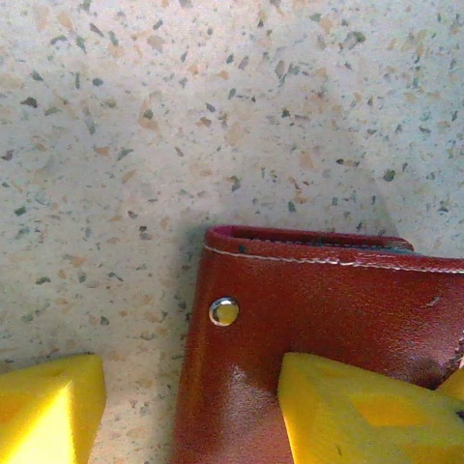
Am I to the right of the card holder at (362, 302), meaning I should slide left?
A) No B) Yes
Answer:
A)
